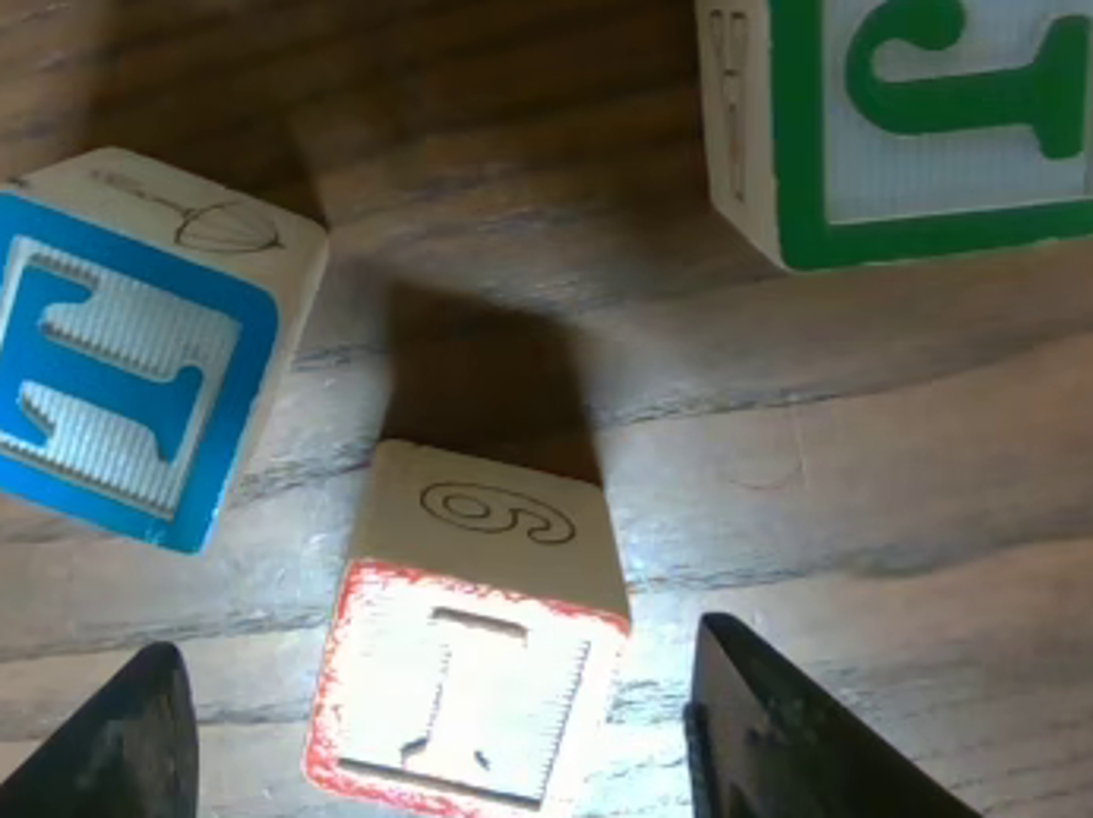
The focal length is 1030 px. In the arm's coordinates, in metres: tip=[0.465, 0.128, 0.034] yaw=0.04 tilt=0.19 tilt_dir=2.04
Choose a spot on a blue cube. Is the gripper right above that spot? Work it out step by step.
Blue cube: pixel (118, 355)
Where the gripper would land: (424, 662)
Error right in the picture ~ -0.030 m
Error up in the picture ~ 0.032 m
Picture right, in the arm's axes = (cos(yaw), sin(yaw)) = (cos(0.04), sin(0.04)) = (0.999, 0.040)
Picture up, in the arm's axes = (-sin(yaw), cos(yaw)) = (-0.040, 0.999)
Move = error right * picture right + error up * picture up = -0.030 * (0.999, 0.040) + 0.032 * (-0.040, 0.999) = (-0.031, 0.031) m
Goal = tip + move = (0.465, 0.128) + (-0.031, 0.031) = (0.434, 0.159) m
Distance to move = sqrt((-0.031)**2 + 0.031**2) = 0.044 m
Lined up (within 0.02 m)? 0.044 >= 0.02, so no
